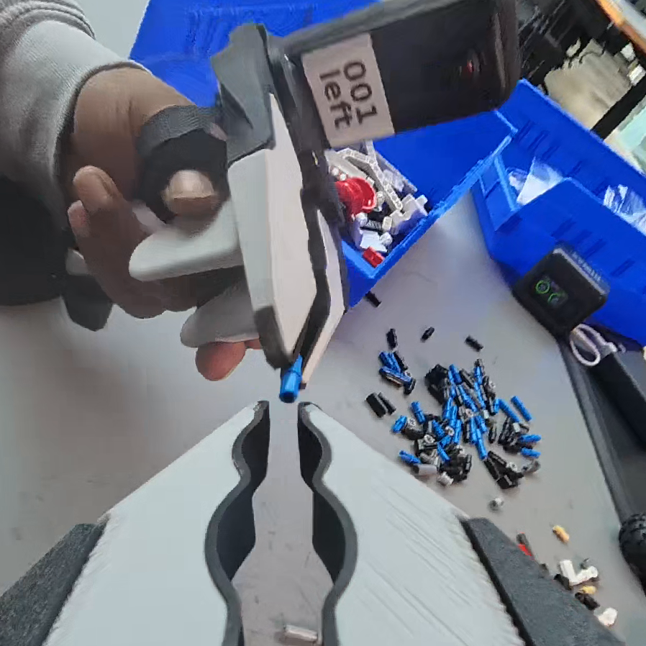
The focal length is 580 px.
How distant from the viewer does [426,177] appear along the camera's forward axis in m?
0.65

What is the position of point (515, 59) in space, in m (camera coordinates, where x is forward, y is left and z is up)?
(0.257, -0.070, 0.092)

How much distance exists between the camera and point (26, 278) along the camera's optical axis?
11.43 inches

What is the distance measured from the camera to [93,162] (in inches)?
10.39

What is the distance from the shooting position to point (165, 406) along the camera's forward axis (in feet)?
0.97

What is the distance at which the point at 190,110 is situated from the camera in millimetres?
213

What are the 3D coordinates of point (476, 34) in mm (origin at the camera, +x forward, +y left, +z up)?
(247, -53, 97)

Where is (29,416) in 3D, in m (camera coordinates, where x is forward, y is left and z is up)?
(0.250, 0.133, -0.044)

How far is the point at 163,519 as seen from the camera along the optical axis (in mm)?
89

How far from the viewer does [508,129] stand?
0.61m

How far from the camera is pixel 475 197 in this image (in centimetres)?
75.2

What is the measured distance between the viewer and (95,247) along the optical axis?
0.775 feet
